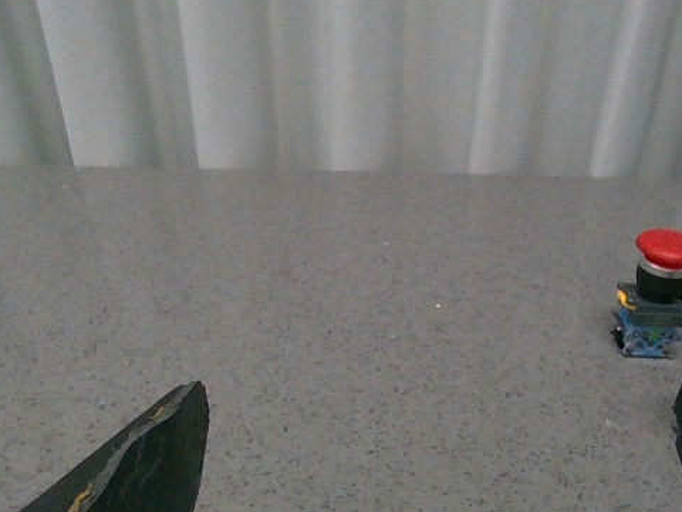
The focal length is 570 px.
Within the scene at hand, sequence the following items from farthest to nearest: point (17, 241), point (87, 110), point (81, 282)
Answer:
point (87, 110) > point (17, 241) > point (81, 282)

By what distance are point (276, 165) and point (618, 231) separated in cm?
39.5

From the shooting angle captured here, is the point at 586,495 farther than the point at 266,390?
No

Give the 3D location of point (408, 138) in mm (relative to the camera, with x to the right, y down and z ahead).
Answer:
(80, -137, 668)

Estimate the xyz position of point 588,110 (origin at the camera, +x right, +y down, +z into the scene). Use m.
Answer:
(0.280, -0.165, 0.627)

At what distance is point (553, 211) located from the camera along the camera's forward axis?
560mm

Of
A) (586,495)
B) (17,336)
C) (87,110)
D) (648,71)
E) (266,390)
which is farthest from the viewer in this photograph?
(87,110)

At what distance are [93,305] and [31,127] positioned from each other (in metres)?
0.406

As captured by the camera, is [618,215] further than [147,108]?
No

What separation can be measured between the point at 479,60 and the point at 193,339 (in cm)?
42.6

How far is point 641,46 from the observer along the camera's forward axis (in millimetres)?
581

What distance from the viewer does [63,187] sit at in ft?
2.132

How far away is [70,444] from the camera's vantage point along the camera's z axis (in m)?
0.302

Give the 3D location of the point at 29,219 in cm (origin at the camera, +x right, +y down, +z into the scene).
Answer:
(-30.1, -3.5, 56.9)

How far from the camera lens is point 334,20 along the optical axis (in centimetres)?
60.3

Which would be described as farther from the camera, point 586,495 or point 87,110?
point 87,110

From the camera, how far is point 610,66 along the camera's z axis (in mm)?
599

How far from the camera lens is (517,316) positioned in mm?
393

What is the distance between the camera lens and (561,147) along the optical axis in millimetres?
652

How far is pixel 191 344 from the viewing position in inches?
14.81

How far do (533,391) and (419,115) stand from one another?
0.409m

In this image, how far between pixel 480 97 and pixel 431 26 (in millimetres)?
92

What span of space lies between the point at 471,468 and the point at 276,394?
4.67 inches
